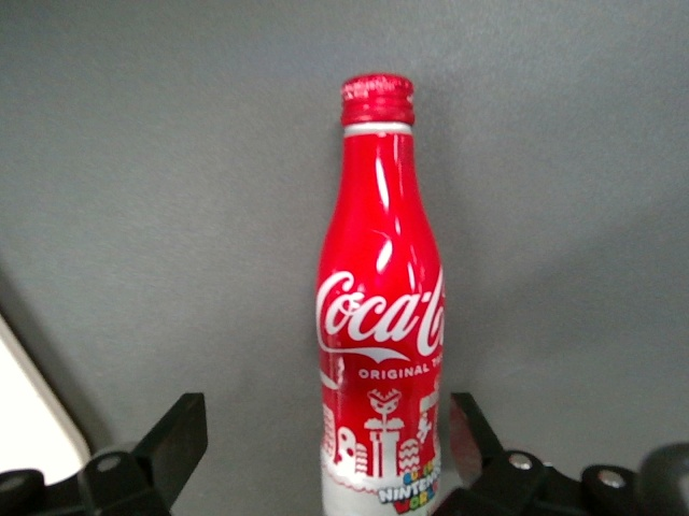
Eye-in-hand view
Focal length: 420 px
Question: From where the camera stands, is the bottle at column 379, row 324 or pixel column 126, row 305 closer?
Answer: Pretty sure it's the bottle at column 379, row 324.

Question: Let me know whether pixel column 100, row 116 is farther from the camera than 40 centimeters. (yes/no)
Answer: No

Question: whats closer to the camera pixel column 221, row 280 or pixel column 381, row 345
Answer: Pixel column 381, row 345, by the look of it.

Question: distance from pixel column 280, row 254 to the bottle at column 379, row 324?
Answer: Straight line: 7.4 centimeters.

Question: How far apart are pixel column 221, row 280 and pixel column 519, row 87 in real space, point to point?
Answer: They're about 16.0 centimeters apart.

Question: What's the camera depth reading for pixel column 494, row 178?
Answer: Pixel column 494, row 178 sits about 18.2 centimeters away.

